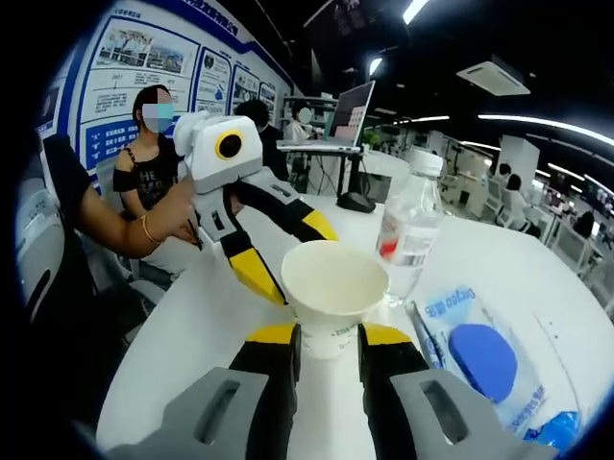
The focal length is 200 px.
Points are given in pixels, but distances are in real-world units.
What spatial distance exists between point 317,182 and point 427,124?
4.56 meters

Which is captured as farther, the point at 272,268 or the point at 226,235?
the point at 272,268

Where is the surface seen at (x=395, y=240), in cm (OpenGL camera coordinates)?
(8.5, -1.0, -18.3)

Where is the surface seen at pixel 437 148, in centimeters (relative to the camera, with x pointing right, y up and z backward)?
(333.3, 216.5, -418.7)

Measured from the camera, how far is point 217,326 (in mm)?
181

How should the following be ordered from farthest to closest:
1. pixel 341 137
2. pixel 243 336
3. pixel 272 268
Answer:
pixel 341 137 → pixel 272 268 → pixel 243 336

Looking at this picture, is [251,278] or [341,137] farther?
[341,137]

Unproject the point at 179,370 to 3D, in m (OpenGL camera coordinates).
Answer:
(-0.122, -0.126, -0.126)

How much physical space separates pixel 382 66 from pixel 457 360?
4.83 meters

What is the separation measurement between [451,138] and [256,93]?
185.42 inches

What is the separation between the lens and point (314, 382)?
138 mm

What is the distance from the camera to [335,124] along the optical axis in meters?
0.79

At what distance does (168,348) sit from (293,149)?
0.56 m

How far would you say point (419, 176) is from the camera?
0.16m

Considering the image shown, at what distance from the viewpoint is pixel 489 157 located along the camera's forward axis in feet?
10.96

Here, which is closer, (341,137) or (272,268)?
(272,268)

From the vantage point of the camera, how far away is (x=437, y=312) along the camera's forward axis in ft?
0.62

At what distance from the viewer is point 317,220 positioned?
0.18m

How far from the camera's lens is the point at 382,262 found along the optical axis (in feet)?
0.65

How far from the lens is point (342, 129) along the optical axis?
2.327 ft

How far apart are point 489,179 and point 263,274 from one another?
388.8cm

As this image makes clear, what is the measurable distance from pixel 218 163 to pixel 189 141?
4.1 centimetres

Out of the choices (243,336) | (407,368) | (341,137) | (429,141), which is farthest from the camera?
(429,141)
